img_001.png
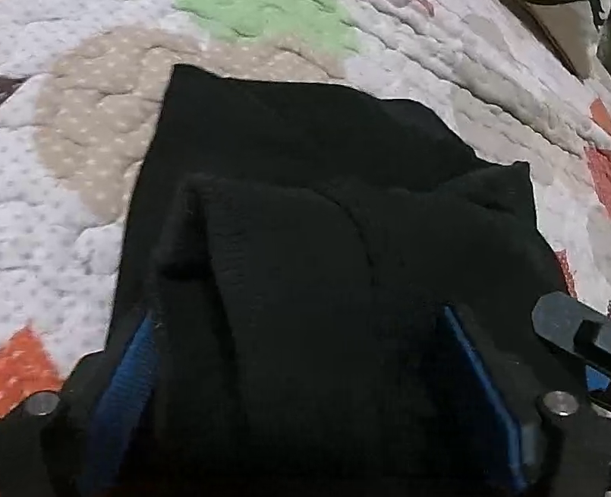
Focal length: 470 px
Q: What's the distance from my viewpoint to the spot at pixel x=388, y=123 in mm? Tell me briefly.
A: Somewhere near 177 mm.
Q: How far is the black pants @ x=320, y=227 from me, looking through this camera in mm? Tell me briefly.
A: I'd estimate 111 mm.
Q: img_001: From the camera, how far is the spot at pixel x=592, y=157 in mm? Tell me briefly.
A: I'd say 377 mm.
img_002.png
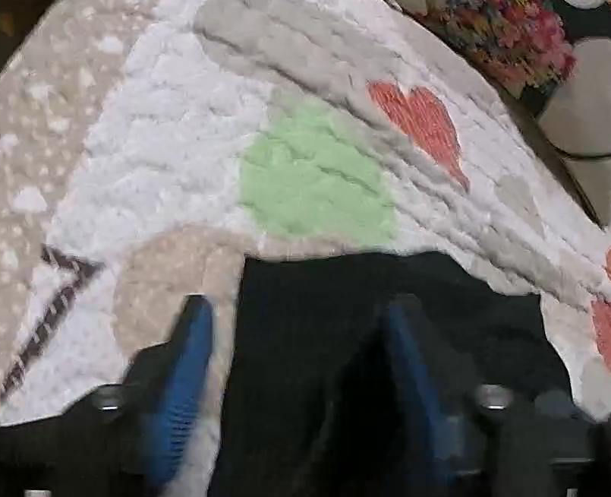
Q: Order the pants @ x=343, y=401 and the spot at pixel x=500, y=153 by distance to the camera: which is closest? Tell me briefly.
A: It's the pants @ x=343, y=401.
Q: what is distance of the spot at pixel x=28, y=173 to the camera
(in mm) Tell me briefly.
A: 168 mm from the camera.
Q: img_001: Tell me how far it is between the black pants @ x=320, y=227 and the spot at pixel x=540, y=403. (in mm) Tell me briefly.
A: 64 mm or so.
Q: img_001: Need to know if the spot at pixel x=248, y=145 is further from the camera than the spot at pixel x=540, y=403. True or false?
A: true
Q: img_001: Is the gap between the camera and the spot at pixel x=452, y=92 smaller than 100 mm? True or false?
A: false
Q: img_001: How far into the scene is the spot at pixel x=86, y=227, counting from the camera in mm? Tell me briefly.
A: Looks like 124 mm.
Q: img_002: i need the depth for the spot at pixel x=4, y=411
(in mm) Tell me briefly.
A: Looks like 132 mm.
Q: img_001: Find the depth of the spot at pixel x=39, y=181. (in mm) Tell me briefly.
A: Around 120 mm.
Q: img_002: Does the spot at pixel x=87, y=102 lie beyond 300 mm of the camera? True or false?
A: false
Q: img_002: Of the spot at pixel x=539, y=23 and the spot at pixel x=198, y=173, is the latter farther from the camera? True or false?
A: false
